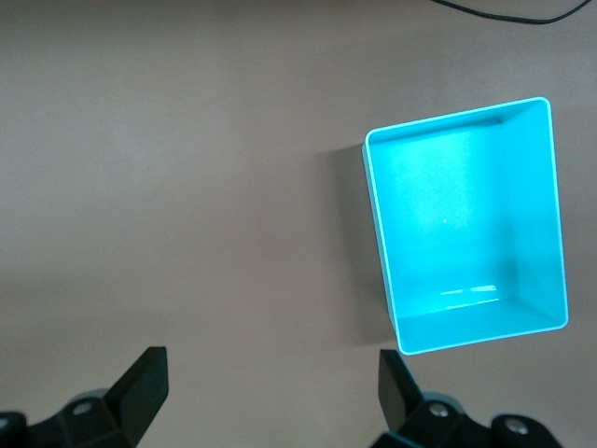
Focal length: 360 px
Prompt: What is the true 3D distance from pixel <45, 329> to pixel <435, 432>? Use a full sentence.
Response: The actual distance between pixel <45, 329> and pixel <435, 432> is close to 73.4 centimeters.

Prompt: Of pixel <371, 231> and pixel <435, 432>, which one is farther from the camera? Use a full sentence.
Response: Between pixel <435, 432> and pixel <371, 231>, the object deeper in the scene is pixel <371, 231>.

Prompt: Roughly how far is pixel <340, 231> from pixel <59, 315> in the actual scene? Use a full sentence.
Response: The actual distance between pixel <340, 231> and pixel <59, 315> is close to 50.9 centimeters.

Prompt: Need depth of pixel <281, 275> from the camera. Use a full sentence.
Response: The distance between the lens and pixel <281, 275> is 60.9 centimeters.

